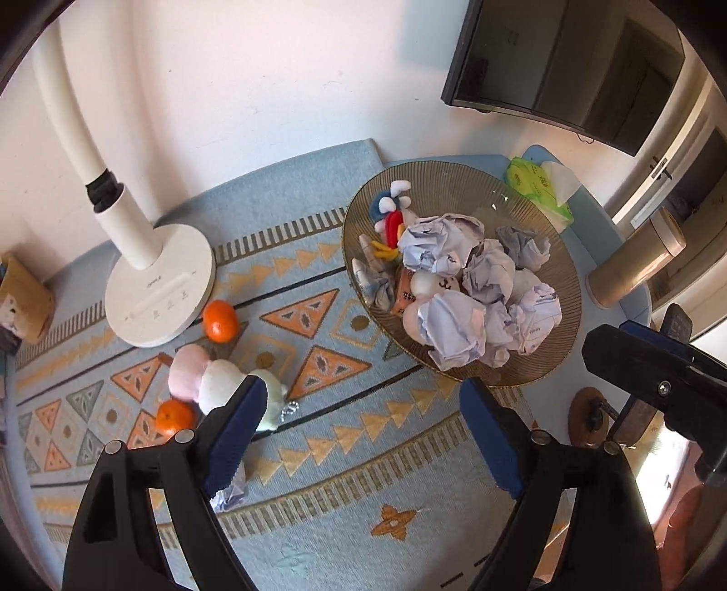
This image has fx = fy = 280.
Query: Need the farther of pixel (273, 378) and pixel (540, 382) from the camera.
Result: Given pixel (273, 378) and pixel (540, 382), the farther one from the lens is pixel (540, 382).
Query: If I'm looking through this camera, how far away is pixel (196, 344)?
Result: From the lens, pixel (196, 344) is about 22.9 cm away.
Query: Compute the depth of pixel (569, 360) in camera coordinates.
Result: The depth at pixel (569, 360) is 28.9 cm.
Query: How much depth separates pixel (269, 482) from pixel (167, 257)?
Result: The front-to-back separation from pixel (269, 482) back to pixel (167, 257) is 6.6 cm.
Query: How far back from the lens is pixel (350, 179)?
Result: The distance from the camera to pixel (350, 179) is 36.1 cm.
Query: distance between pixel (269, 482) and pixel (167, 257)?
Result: A string stretched from pixel (269, 482) to pixel (167, 257) would measure 26.6 cm.
